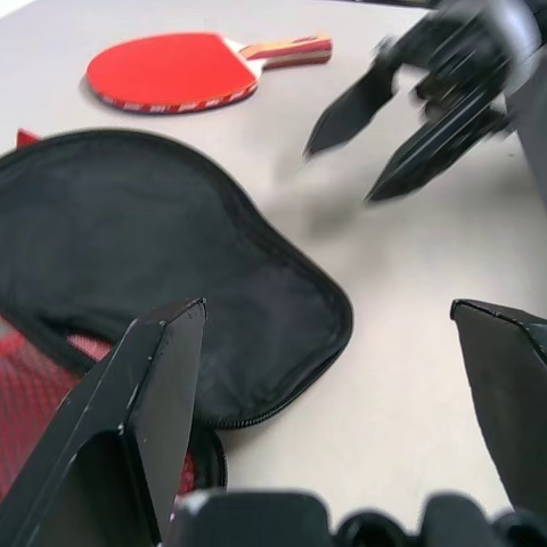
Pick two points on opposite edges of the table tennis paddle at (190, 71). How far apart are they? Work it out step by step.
Physical span ≈ 24.6 cm
Edge pixels: (87, 79), (321, 63)
Span in pixels = sqrt((321 - 87)^2 + (79 - 63)^2) = 235 px
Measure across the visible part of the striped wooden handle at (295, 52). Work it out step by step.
Physical span ≈ 9.4 cm
Edge pixels: (247, 59), (332, 47)
Span in pixels = sqrt((332 - 247)^2 + (59 - 47)^2) = 86 px
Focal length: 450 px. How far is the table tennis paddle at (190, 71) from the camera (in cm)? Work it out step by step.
Depth = focal length * physical span / span in pixels = 450 * 24.6 / 235 = 47.1 cm
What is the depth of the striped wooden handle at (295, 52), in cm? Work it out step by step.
Depth = focal length * physical span / span in pixels = 450 * 9.4 / 86 = 49.2 cm
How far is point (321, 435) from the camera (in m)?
0.21
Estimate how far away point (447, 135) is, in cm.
22.4
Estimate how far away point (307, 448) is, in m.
0.20
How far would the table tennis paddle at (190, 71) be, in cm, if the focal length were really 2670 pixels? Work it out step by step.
Depth = focal length * physical span / span in pixels = 2670 * 24.6 / 235 = 279.5 cm
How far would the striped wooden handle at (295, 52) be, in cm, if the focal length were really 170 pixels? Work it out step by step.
Depth = focal length * physical span / span in pixels = 170 * 9.4 / 86 = 18.6 cm
